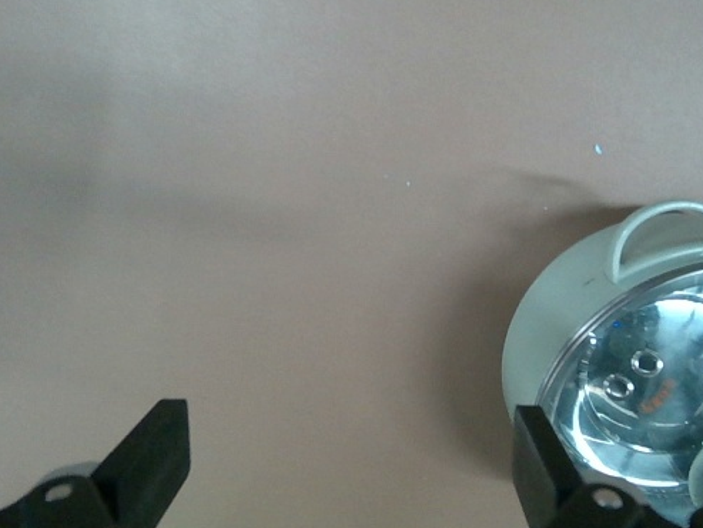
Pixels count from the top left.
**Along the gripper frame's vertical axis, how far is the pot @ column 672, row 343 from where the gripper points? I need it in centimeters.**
down 5.0 cm

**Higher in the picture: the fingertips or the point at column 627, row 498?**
the fingertips

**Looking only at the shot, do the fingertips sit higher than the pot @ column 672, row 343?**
no

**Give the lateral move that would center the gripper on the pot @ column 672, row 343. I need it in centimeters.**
right 22.7 cm

